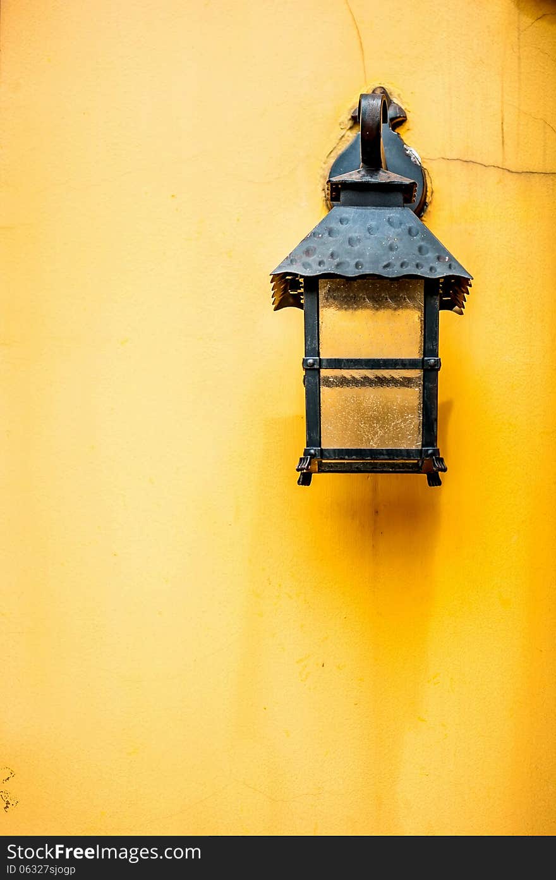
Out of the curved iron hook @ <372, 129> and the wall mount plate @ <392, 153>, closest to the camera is the curved iron hook.
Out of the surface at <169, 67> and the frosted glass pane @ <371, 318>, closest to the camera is the frosted glass pane @ <371, 318>.
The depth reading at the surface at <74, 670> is 45 inches.
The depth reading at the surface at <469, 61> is 44 inches.
